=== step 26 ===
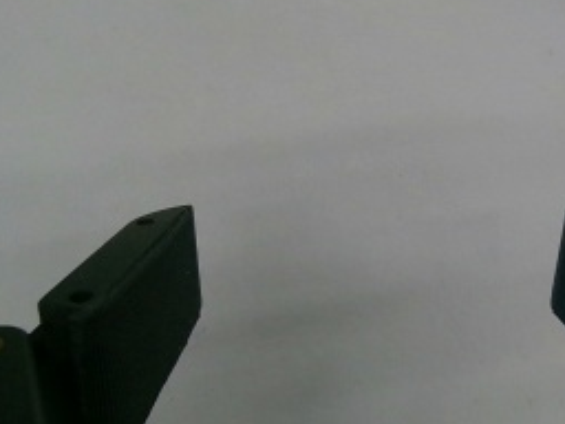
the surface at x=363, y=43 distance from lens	189 mm
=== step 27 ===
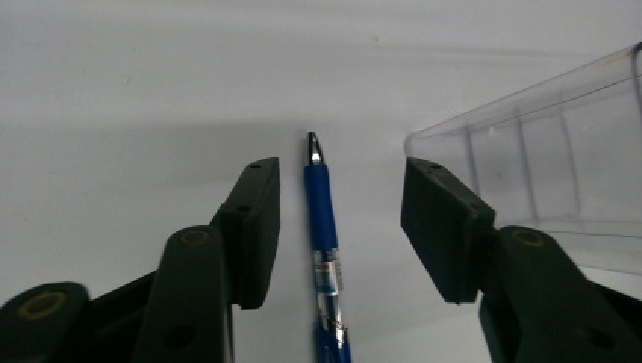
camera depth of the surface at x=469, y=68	196 mm
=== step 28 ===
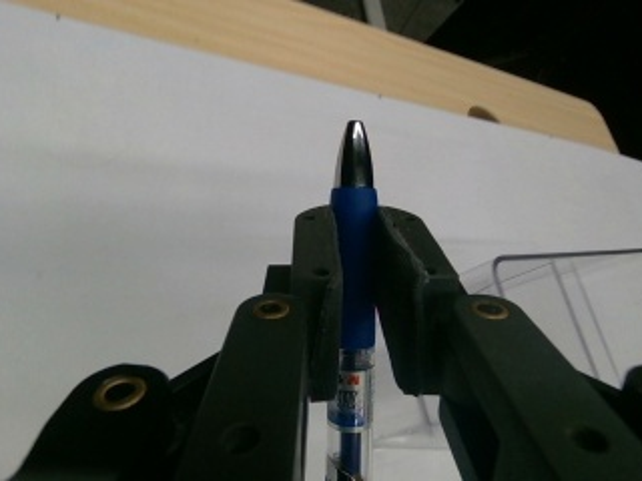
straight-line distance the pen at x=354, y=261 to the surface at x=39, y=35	202 mm
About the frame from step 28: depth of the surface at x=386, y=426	214 mm
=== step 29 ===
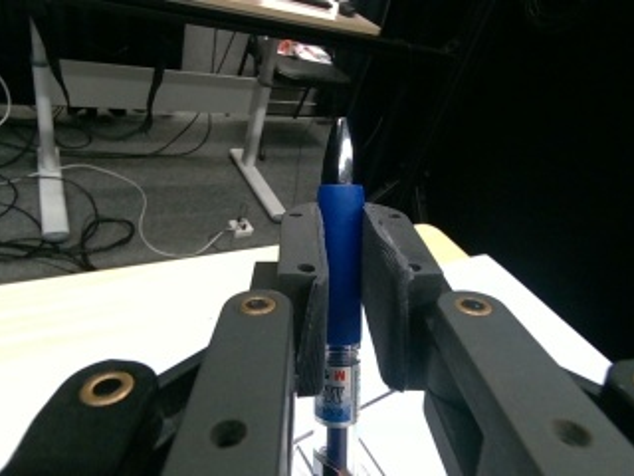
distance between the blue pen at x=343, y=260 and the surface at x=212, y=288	332 mm
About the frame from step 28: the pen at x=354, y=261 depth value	107 mm
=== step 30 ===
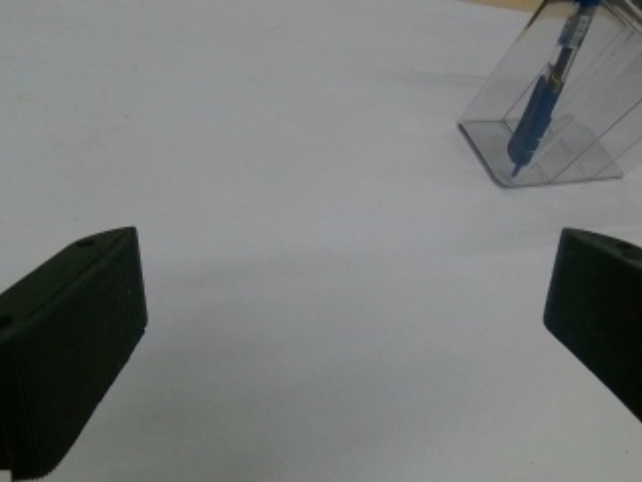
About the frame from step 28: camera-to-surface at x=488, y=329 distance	69 mm
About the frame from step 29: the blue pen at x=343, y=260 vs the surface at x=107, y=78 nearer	the blue pen at x=343, y=260
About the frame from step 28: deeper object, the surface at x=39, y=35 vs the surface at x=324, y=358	the surface at x=39, y=35
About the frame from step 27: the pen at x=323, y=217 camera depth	149 mm
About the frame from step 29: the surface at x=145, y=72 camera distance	1392 mm
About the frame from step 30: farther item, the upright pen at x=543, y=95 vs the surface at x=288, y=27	the surface at x=288, y=27
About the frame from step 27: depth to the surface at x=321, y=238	149 mm
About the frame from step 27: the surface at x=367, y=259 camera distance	164 mm
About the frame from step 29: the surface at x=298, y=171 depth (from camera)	1923 mm
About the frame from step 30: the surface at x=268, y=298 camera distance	176 mm
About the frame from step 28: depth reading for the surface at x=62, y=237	177 mm
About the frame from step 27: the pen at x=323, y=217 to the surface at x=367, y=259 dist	35 mm
